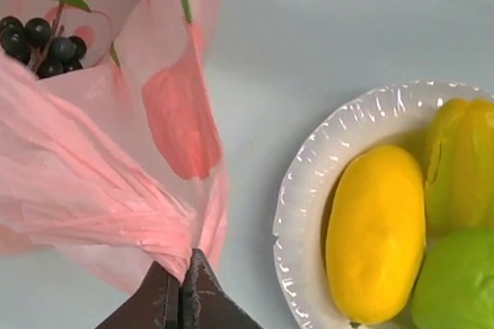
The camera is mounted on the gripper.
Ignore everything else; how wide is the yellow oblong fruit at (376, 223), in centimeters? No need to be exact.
6 centimeters.

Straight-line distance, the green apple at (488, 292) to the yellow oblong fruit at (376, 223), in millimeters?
67 millimeters.

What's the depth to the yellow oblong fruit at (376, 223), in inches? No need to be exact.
12 inches.

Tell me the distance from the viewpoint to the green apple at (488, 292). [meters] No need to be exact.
0.26 meters.

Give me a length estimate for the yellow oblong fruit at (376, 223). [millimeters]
108 millimeters.

